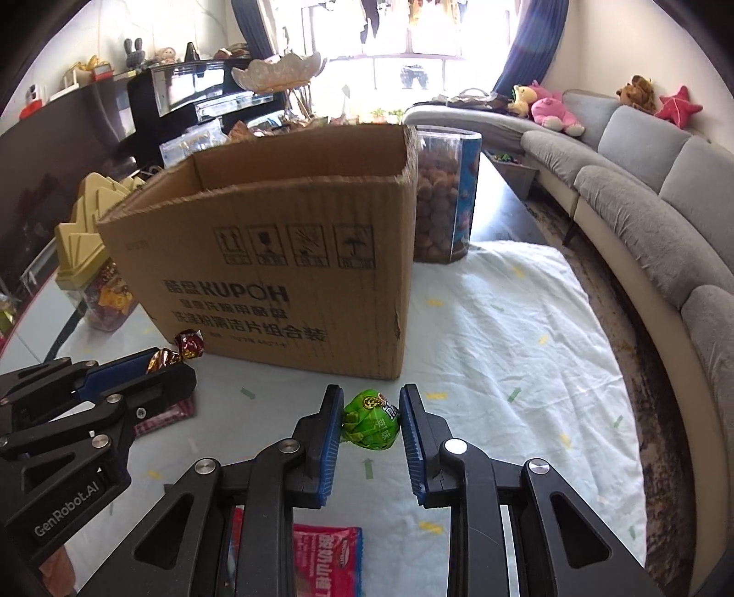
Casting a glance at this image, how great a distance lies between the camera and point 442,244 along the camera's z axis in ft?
0.937

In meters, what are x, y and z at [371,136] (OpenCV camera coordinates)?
(0.000, -0.149, 0.202)

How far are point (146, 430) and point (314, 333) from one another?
17.7cm

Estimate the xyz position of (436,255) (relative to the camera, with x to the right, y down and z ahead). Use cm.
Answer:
(7.0, -6.5, 29.5)

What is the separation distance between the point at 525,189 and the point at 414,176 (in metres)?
1.582

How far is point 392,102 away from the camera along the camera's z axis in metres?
3.099

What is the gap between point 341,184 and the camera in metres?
0.098

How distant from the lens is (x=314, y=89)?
2.954m

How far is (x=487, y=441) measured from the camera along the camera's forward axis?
0.169m

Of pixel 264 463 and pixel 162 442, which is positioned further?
pixel 162 442

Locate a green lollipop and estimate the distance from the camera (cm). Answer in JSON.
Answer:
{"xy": [372, 420], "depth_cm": 10.1}

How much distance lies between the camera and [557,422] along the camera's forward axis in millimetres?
169

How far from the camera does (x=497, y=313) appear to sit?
249 millimetres

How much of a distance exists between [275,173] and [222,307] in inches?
5.78

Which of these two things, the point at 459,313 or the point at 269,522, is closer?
the point at 269,522

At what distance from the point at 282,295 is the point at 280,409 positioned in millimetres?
93

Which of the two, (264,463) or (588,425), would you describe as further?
(588,425)

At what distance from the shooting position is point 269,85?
36.0 centimetres
